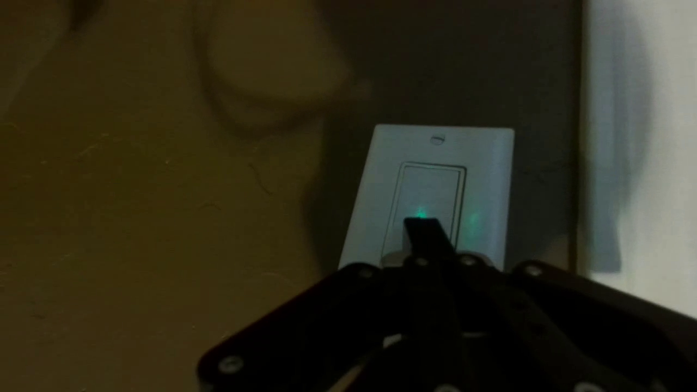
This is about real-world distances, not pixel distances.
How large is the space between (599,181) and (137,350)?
0.24 metres

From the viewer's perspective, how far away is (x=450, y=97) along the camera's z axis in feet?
0.74

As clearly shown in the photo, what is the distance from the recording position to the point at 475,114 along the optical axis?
0.712 ft

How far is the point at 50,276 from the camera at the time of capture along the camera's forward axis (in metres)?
0.25

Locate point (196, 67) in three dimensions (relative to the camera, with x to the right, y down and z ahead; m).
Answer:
(-0.118, -0.100, 0.305)

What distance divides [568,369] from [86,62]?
0.42m

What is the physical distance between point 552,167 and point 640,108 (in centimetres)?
5.1

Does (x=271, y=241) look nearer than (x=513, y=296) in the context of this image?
No

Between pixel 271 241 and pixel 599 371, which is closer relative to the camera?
pixel 599 371

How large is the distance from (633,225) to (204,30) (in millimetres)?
321

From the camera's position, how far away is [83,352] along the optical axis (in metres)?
0.22

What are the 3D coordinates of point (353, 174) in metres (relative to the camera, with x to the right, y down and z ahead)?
(0.001, -0.013, 0.221)

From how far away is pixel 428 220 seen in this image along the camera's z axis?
16.1 cm

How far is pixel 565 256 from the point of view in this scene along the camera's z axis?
0.569 feet

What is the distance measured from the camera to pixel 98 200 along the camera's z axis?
0.887 ft

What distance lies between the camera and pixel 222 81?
0.945 ft

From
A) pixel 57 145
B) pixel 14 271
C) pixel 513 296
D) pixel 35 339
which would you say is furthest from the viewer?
pixel 57 145
